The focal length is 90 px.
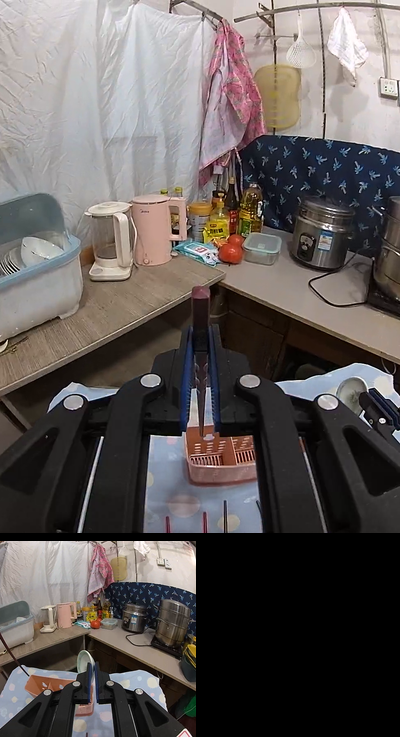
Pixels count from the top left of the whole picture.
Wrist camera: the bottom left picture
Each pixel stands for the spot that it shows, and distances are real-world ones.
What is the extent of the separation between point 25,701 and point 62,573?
1.126 meters

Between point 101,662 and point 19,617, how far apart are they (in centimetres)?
92.9

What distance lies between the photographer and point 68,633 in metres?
0.724

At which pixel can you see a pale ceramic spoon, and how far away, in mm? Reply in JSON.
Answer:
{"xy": [83, 660], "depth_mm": 141}

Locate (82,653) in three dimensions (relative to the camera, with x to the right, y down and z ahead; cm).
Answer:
(-2.3, 2.1, 13.7)

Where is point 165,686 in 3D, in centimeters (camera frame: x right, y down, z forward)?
(52.6, 35.2, 50.6)

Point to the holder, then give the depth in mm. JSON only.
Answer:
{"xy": [50, 685], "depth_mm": 226}

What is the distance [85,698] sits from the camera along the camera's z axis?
62 mm

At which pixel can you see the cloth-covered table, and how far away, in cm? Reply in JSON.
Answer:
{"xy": [130, 684], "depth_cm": 35.1}

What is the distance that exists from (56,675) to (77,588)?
0.974 m

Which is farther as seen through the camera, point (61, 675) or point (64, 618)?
point (64, 618)

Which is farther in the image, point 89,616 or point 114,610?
point 114,610

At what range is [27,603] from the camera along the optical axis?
1.747ft

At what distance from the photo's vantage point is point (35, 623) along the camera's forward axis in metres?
0.772

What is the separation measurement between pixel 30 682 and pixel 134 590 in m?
1.196

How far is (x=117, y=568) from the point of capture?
104.0 centimetres

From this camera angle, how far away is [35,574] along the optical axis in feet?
1.832

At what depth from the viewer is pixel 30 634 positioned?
54.4 cm

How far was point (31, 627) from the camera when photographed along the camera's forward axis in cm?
54.5
